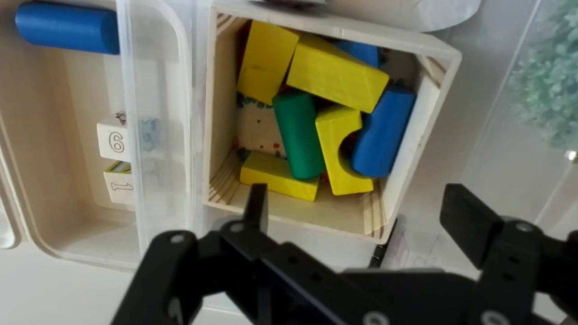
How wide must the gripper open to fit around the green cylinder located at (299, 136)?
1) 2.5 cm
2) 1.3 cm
1

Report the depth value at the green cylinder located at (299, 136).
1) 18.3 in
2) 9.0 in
2

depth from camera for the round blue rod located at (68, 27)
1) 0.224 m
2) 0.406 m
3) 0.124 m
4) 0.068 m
1

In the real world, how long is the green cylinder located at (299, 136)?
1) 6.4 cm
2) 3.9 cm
1

